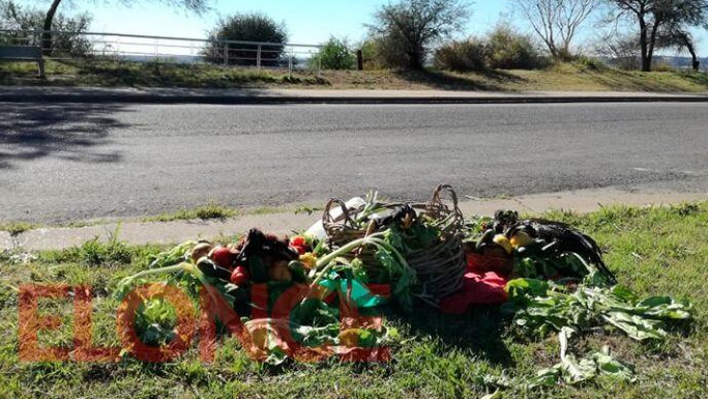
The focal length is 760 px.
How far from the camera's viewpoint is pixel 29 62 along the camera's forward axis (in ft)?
63.2

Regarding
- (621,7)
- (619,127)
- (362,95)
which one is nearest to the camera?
(619,127)

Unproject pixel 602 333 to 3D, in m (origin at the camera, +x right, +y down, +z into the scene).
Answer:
(1.12, 0.60, 3.41)

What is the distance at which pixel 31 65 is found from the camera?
19037mm

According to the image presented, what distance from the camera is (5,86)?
51.4 ft

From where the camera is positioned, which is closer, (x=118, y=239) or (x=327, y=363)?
(x=327, y=363)

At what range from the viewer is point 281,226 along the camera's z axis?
5.40m

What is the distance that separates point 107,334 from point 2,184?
4.08m

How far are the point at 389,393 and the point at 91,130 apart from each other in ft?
27.8

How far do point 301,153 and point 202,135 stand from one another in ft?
6.22

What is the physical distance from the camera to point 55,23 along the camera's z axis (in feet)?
81.5

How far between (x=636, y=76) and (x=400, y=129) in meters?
18.1

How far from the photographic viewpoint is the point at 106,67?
19409 millimetres

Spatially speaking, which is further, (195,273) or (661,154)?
(661,154)

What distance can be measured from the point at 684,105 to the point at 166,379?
757 inches

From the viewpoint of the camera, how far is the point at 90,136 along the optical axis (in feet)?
32.0

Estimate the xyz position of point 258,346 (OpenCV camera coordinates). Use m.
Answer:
(-0.39, 0.60, 3.14)

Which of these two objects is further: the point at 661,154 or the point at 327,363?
the point at 661,154

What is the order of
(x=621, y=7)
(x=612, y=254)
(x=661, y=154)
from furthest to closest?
(x=621, y=7), (x=661, y=154), (x=612, y=254)

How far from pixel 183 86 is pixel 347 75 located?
534 cm

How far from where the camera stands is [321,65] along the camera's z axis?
24.7 meters

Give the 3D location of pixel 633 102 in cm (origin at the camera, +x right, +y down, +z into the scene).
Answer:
(742, -258, 2018)

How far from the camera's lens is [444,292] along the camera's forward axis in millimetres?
3670
